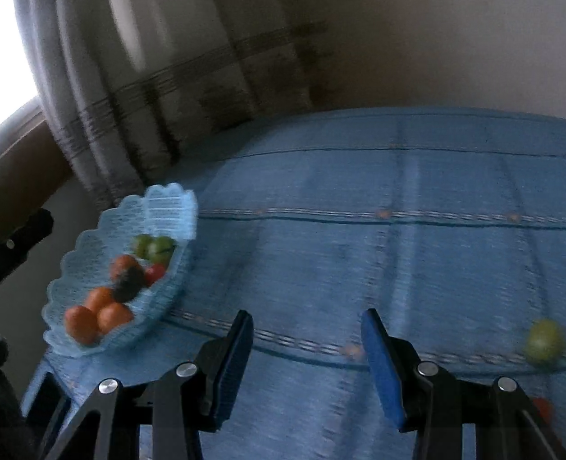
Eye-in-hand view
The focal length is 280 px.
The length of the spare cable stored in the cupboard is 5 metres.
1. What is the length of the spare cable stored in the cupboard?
5 metres.
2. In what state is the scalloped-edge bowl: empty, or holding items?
The bowl is holding several small, rounded items.
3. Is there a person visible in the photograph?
No, there is not.
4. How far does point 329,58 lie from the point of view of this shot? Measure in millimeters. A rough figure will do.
953 mm
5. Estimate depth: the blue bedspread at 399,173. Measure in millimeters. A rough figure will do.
275 mm
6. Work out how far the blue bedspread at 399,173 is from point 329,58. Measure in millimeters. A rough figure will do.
929 mm
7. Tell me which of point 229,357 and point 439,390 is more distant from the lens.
point 229,357
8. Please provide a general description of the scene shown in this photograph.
A blue quilted cover with visible stitching is spread across a broad surface, with a patterned grey curtain and a plain wall behind it. A pale, scalloped-edge bowl holding several small, rounded, fruit-like items rests on the left, and a few similar items lie at the right edge. Dark gripper fingers extend into the view from the bottom.
